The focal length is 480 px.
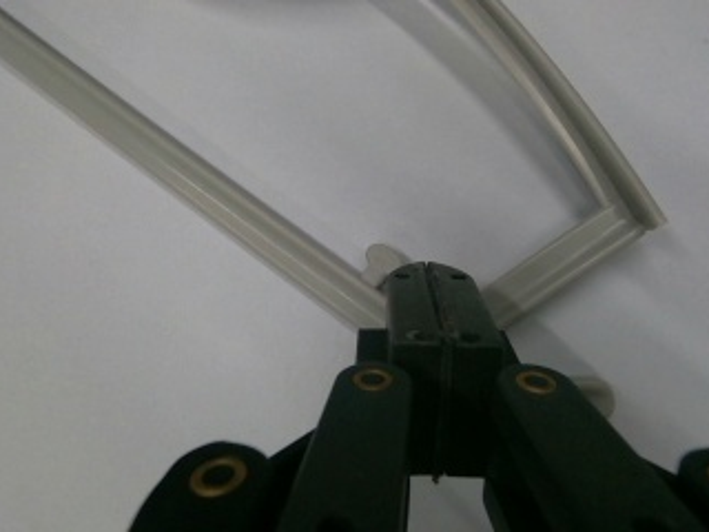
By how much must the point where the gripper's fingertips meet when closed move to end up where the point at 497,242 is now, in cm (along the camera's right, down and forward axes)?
(2.1, -1.2, 0.7)

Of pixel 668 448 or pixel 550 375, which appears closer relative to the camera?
pixel 550 375

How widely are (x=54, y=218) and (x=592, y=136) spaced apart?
0.146 m

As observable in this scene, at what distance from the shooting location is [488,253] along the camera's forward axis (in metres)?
0.118

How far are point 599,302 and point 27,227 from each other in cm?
15.0

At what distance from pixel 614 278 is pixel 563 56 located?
64 millimetres

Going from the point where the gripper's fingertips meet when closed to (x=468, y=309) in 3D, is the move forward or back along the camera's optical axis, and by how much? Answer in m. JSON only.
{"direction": "back", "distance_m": 0.030}

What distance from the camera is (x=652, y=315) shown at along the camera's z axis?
0.357ft

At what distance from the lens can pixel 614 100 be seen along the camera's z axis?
0.411 ft

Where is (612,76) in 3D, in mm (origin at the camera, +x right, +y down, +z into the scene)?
(71, -52, 127)

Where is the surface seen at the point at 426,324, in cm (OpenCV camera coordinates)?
(1.2, 0.9, 7.8)

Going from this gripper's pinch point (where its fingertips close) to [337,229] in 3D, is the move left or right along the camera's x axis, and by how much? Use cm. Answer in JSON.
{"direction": "left", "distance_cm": 1.9}

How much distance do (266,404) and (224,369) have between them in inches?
0.53

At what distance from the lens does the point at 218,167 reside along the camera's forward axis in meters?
0.133

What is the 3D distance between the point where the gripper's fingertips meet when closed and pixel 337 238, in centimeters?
2.6

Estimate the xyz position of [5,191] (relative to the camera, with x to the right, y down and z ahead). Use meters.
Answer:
(-0.097, -0.021, 0.138)

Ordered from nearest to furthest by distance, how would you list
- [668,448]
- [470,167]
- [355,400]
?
[355,400], [668,448], [470,167]

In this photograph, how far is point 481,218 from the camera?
12.1cm

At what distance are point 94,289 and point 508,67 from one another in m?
0.126

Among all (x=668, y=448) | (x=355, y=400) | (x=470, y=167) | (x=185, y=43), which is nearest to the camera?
(x=355, y=400)

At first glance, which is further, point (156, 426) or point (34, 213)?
point (34, 213)

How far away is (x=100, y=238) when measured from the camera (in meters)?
0.131

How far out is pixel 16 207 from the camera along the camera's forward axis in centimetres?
13.6

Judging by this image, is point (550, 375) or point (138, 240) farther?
point (138, 240)

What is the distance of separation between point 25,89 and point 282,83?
7.8 cm

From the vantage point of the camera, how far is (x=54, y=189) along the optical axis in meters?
0.137

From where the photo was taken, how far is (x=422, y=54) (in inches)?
5.35
